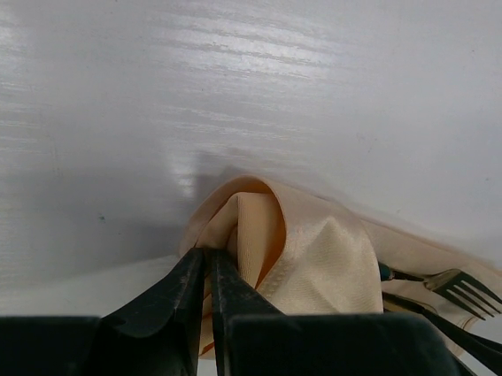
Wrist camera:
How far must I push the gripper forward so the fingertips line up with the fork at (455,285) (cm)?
2.2 cm
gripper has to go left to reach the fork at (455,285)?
nope
